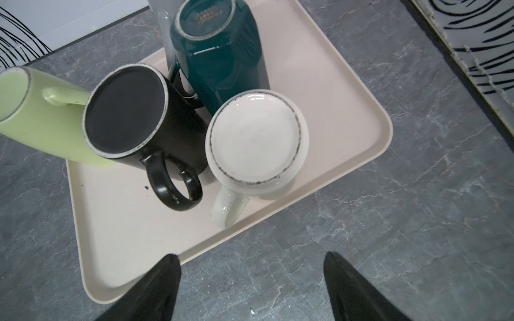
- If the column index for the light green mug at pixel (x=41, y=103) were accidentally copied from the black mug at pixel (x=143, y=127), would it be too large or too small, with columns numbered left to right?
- too large
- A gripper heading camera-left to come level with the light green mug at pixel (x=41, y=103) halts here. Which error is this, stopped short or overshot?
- stopped short
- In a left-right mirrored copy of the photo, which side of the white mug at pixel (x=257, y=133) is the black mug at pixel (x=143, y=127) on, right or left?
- right
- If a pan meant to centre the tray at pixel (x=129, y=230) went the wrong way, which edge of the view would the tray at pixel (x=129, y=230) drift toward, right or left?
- left
